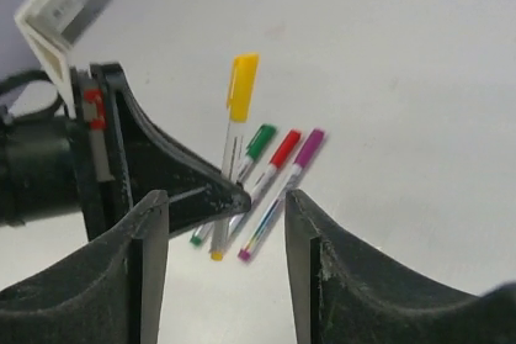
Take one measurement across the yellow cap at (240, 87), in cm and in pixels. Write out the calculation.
Physical size ≈ 4.0 cm
Endpoints: (234, 121), (247, 54)
Apparent size = √((247 − 234)² + (121 − 54)²) = 68 px
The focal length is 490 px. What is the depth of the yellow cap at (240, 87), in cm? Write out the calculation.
Distance = focal length × physical size ÷ apparent size = 490 × 4.0 ÷ 68 = 28.8 cm
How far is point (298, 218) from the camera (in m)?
0.118
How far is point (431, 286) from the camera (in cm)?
7.6
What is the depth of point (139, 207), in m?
0.128
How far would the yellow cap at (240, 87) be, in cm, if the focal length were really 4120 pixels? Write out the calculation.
Distance = focal length × physical size ÷ apparent size = 4120 × 4.0 ÷ 68 = 242.4 cm
